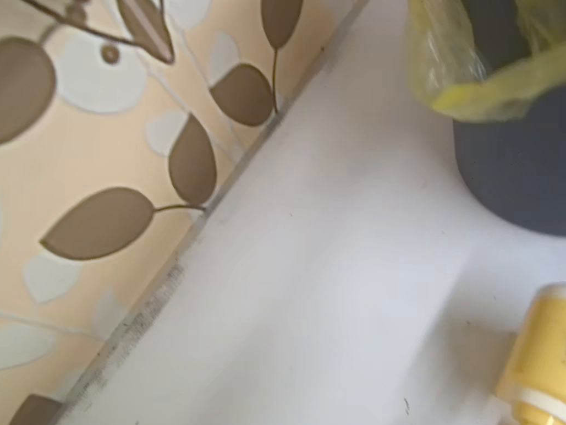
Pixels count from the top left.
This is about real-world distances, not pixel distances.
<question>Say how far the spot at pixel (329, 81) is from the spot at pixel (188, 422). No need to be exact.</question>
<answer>About 16 inches apart.</answer>
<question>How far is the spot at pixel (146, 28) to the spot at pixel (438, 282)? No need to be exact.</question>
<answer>Best guess: 13 inches.</answer>
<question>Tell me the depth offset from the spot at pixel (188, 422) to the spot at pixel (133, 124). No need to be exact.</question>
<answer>2 inches.</answer>
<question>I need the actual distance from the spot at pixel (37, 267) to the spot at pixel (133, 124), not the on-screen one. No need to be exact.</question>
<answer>Roughly 6 inches.</answer>
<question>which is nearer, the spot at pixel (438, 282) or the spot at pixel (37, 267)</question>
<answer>The spot at pixel (438, 282) is closer to the camera.</answer>
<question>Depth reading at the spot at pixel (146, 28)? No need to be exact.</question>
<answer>15 inches, roughly.</answer>
